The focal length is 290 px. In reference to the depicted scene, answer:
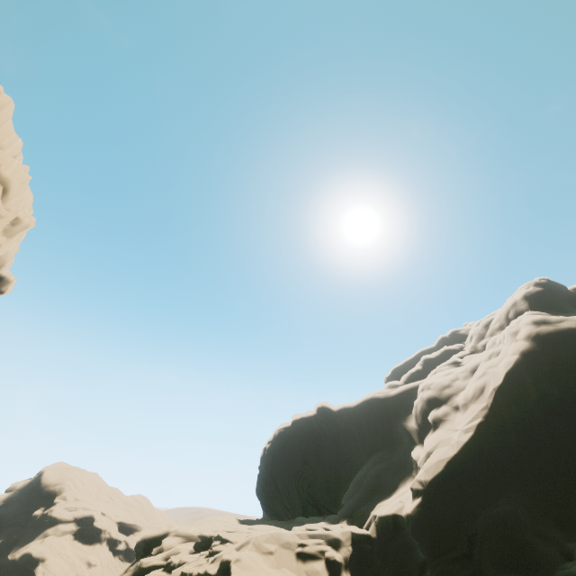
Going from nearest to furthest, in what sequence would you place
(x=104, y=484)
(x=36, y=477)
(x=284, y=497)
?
(x=284, y=497) → (x=36, y=477) → (x=104, y=484)

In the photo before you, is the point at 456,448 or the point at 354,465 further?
the point at 354,465

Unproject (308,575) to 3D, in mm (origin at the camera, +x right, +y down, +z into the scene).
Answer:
(1068, 15164, 15188)

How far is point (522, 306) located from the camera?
101 ft

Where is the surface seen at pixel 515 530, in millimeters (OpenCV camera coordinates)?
(10856, 11587, 13758)

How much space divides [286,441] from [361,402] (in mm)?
12300

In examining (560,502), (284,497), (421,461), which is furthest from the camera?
(284,497)

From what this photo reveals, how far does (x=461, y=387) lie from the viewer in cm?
2533

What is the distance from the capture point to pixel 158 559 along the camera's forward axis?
813 inches

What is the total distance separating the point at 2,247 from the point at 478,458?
39812 mm

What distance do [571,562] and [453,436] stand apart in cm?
805

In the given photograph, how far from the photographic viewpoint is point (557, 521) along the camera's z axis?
1452 cm

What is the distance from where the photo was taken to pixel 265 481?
126 ft

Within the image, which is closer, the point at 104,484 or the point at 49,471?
the point at 49,471

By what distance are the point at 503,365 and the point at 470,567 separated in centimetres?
1283

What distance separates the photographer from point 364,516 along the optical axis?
2094cm

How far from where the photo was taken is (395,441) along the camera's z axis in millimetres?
29969

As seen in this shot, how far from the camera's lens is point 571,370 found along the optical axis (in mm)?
18641

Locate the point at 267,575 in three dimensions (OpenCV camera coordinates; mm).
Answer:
(-967, 13736, 13758)

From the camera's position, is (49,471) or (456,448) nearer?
(456,448)

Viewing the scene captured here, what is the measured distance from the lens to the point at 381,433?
31547 mm

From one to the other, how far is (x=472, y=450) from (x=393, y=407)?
15057 mm

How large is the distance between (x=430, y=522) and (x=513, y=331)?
1727 centimetres
